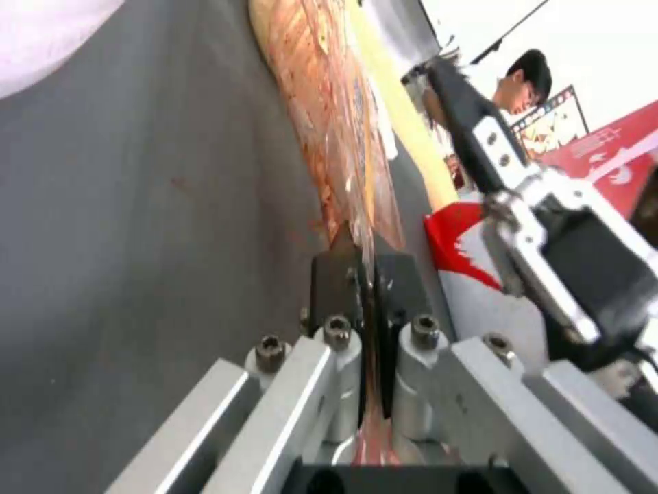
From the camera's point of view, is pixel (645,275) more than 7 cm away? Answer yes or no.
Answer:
Yes
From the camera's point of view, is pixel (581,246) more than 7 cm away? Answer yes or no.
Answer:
Yes
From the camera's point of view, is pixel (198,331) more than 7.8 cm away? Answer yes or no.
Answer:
Yes
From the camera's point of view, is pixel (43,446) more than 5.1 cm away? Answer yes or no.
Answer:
Yes
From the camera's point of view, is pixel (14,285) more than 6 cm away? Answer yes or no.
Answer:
Yes
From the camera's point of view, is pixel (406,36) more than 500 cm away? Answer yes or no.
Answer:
No
